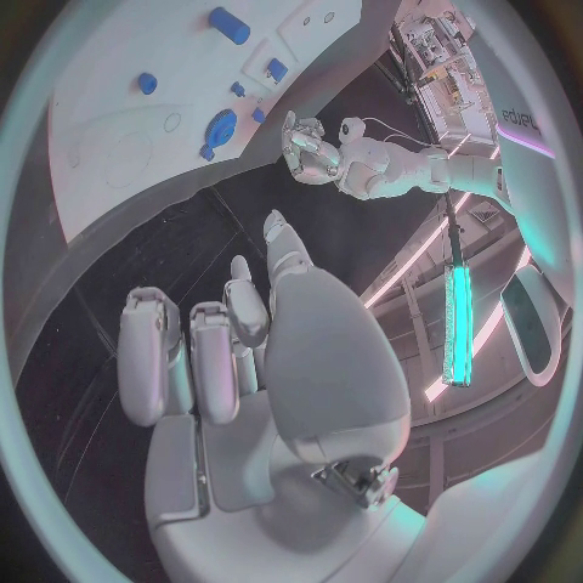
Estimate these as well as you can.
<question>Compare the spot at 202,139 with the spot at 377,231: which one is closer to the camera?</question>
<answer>The spot at 202,139.</answer>
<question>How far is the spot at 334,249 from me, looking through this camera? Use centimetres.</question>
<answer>~116.5cm.</answer>
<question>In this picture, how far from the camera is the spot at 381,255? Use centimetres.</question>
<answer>~120.5cm.</answer>
